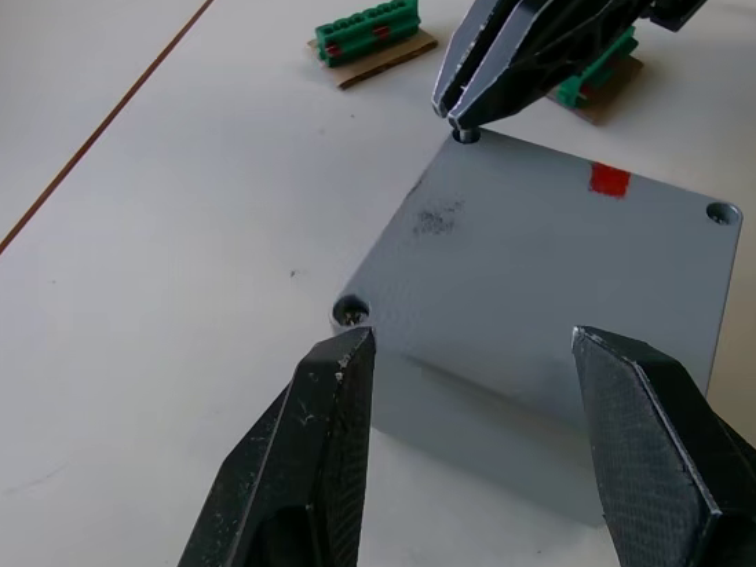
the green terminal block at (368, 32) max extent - 4.7 centimetres
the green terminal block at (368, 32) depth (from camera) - 22.5 centimetres
